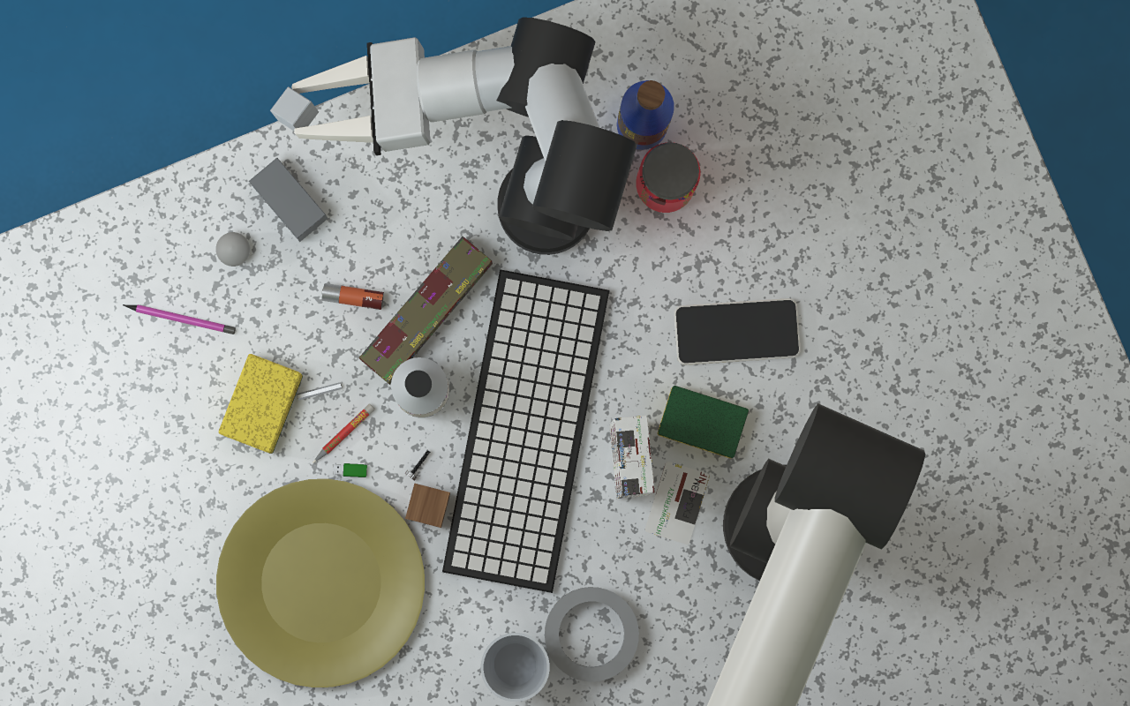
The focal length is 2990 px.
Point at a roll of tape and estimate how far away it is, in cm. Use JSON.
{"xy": [626, 646], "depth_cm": 344.3}
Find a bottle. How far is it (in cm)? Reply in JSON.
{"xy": [420, 387], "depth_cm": 334.4}
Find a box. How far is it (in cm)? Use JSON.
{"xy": [631, 456], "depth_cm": 331.4}
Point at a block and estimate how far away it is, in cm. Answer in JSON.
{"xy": [288, 199], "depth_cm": 345.5}
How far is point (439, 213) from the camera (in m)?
3.50
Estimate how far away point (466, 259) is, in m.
3.46
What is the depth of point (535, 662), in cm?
346.0
